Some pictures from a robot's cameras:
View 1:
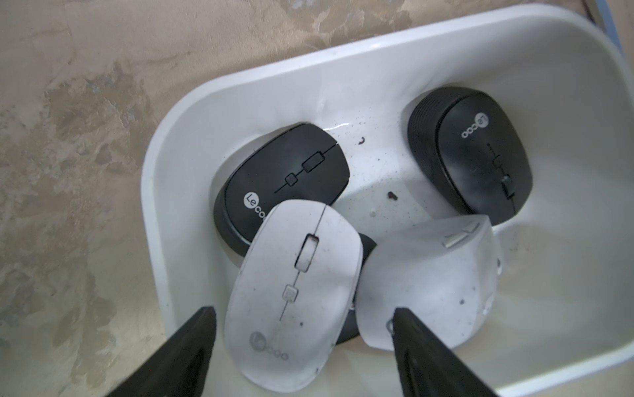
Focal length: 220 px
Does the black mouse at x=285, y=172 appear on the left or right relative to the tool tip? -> I'm going with left.
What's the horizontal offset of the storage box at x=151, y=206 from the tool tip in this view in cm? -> About 6.8 cm to the left, I think.
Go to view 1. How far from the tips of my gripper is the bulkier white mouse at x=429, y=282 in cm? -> Something like 6.5 cm.
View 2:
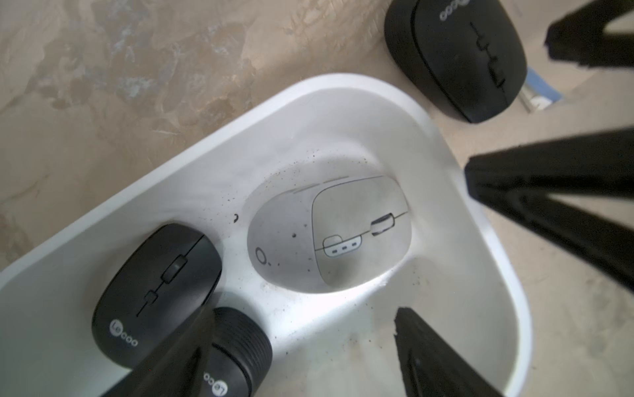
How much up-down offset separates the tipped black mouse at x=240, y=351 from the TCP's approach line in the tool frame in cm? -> That's 5.6 cm down, gripper frame.
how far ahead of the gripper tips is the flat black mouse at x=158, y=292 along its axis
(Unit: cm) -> Around 3.3 cm forward.
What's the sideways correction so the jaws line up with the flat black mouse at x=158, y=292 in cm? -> About 9.1 cm to the left.
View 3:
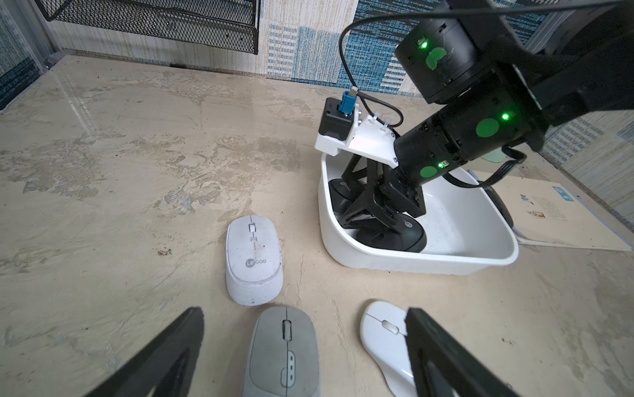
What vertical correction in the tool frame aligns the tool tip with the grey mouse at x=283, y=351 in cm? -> Looks like 9.9 cm down.
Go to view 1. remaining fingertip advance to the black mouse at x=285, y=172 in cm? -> Around 6.7 cm to go.
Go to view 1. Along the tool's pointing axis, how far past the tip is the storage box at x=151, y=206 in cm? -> 2.1 cm.
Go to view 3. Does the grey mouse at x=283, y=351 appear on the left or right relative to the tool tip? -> I'd say left.
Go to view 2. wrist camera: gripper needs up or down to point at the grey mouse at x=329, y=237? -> It's up.
